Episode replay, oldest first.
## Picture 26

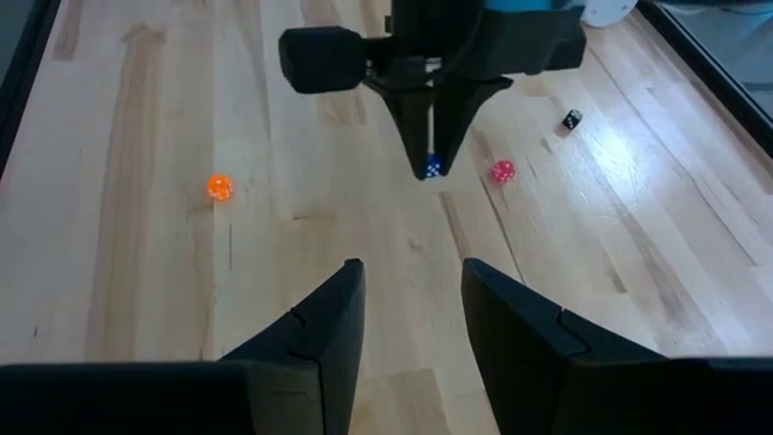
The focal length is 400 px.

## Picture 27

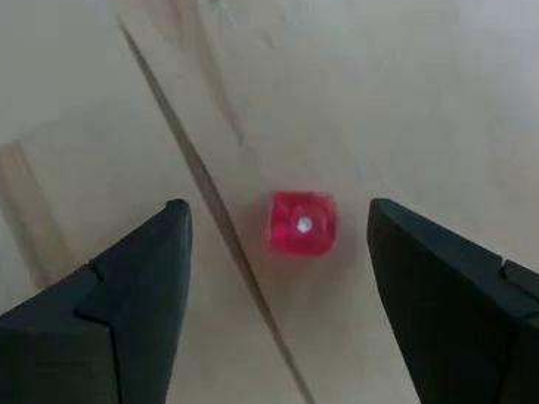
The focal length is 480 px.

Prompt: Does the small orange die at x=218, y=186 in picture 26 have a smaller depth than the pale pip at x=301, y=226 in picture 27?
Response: No.

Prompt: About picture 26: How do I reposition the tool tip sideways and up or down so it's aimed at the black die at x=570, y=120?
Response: Right: 7.0 inches, up: 0.2 inches.

